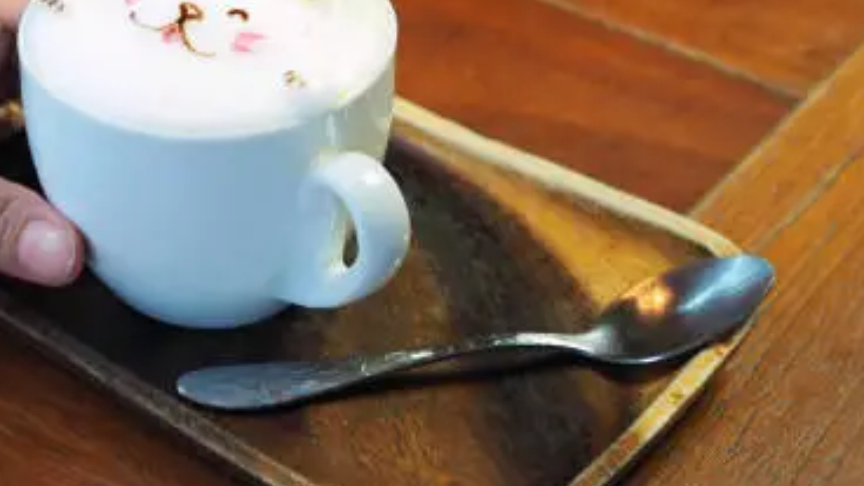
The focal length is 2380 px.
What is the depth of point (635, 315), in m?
0.595
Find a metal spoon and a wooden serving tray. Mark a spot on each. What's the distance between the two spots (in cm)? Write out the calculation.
Metal spoon: at (606, 341), depth ≈ 58.8 cm
Wooden serving tray: at (412, 433), depth ≈ 57.0 cm
Difference across the image ≈ 5.3 cm
Depth difference = 58.8 − 57.0 = 1.8 cm
Total distance = √(difference across the image² + depth difference²) = √(5.3² + 1.8²) = 5.6 cm
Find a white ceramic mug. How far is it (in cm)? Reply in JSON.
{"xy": [226, 200], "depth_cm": 54.9}
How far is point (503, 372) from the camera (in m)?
0.585
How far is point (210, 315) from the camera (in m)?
0.592
